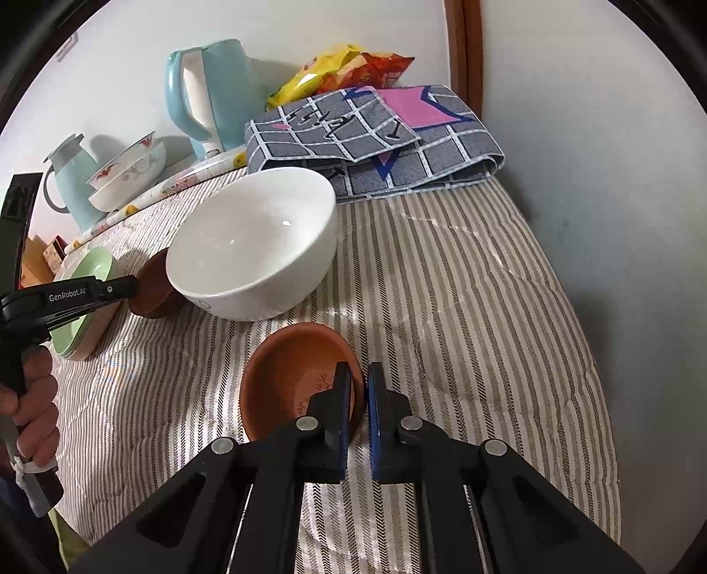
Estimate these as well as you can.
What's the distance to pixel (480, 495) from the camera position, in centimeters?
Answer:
~5.0 cm
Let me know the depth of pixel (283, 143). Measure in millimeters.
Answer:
~219 mm
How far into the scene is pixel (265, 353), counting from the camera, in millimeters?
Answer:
~119 mm
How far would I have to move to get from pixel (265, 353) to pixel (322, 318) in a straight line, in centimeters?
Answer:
~6.4 cm
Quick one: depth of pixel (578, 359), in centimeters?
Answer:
~13.5 cm
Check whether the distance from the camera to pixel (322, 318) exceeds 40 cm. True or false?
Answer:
false
